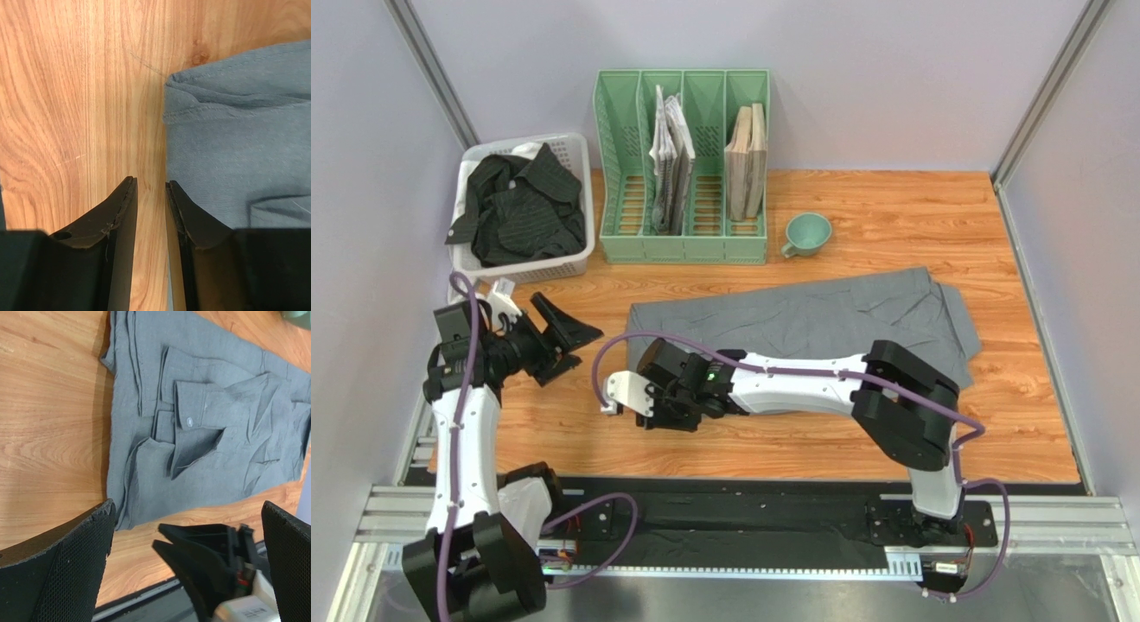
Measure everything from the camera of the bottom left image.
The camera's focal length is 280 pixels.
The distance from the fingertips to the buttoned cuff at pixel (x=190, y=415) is 20cm.
